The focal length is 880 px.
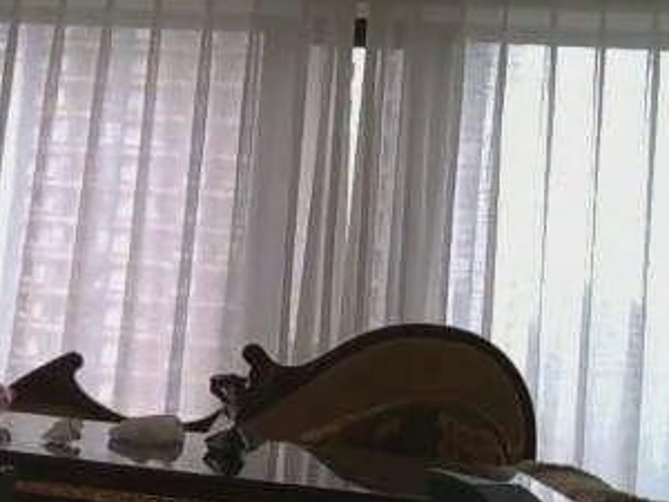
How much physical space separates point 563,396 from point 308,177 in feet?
3.813

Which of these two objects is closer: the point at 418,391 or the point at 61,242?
the point at 418,391

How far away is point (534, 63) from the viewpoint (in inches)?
130.14

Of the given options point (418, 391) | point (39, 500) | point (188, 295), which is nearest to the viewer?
point (39, 500)

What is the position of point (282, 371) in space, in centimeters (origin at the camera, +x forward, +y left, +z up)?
(254.8, 15.5, -35.1)

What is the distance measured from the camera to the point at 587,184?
325.1 cm

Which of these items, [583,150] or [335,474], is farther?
[583,150]

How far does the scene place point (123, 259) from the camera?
3.151 m

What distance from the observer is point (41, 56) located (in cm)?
323.9

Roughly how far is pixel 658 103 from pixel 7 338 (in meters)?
2.468

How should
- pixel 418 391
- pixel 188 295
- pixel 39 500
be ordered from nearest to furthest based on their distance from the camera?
pixel 39 500
pixel 418 391
pixel 188 295

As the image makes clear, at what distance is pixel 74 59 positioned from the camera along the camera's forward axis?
127.52 inches

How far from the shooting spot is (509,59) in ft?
10.843

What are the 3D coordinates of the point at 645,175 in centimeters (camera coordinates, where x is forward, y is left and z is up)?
(325.4, -105.6, 25.8)

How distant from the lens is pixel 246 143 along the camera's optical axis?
126.75 inches

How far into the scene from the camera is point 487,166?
3.256 metres

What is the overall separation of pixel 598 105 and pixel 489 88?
377mm

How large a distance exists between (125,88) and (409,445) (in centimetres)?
176.5

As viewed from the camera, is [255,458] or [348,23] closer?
[255,458]

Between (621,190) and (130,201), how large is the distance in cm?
173.0

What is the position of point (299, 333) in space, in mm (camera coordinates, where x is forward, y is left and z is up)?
(3147, 128, -296)

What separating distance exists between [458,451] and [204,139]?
5.083 ft

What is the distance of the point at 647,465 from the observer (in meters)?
3.126
